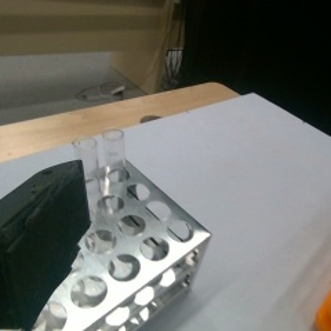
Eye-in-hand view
**Question:** Does the gap between the lens and pixel x=330, y=101 exceed 2000 millimetres?
**Answer:** nope

**Question:** Say which is nearer to the lens: pixel x=190, y=226 or pixel x=189, y=14. Reply in plain English.
**Answer:** Of pixel x=190, y=226 and pixel x=189, y=14, the lower depth value goes to pixel x=190, y=226.

**Question:** What's the depth to the silver metal rack located at x=137, y=241? Reply in plain English.
**Answer:** Along the camera's viewing axis, the silver metal rack located at x=137, y=241 is 196 millimetres out.

**Question:** How far back from the lens is pixel x=317, y=118? Reply in plain English.
**Answer:** Measured from the camera, pixel x=317, y=118 is 1138 millimetres away.

**Question:** Depth comparison between pixel x=226, y=315 and pixel x=281, y=238: which is farther? Reply in plain English.
**Answer:** Out of pixel x=226, y=315 and pixel x=281, y=238, the one further from the camera is pixel x=281, y=238.

**Question:** Report the depth value at pixel x=276, y=69. Reply in plain English.
**Answer:** The camera sees pixel x=276, y=69 at a depth of 1247 millimetres.

**Question:** Estimate, in the real 3D scene, the distance from pixel x=281, y=238 to the silver metal rack located at x=137, y=241. Reply in plain English.
**Answer:** The distance of pixel x=281, y=238 from the silver metal rack located at x=137, y=241 is about 189 millimetres.

